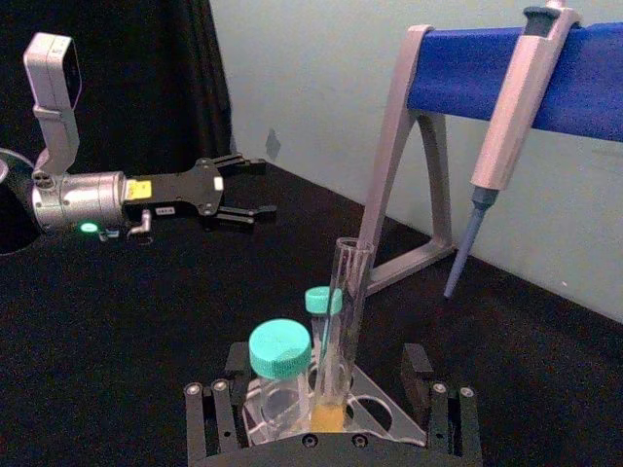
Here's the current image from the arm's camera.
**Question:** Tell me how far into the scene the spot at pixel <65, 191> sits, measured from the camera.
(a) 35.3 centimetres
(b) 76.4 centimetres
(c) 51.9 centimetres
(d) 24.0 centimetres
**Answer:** (a) 35.3 centimetres

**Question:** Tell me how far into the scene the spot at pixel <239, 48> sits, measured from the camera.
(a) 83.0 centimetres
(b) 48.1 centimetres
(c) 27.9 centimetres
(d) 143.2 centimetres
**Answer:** (a) 83.0 centimetres

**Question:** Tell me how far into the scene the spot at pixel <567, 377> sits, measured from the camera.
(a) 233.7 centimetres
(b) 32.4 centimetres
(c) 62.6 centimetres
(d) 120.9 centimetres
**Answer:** (b) 32.4 centimetres

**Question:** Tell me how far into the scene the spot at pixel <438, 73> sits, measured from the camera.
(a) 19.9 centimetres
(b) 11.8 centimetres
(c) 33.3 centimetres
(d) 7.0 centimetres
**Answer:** (c) 33.3 centimetres

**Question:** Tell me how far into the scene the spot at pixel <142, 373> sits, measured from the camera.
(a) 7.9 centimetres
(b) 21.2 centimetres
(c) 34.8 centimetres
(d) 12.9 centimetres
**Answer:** (c) 34.8 centimetres

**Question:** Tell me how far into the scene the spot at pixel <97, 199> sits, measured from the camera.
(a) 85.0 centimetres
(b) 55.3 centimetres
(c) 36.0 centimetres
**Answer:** (c) 36.0 centimetres

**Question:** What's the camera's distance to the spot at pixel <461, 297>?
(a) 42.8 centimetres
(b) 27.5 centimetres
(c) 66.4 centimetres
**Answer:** (a) 42.8 centimetres

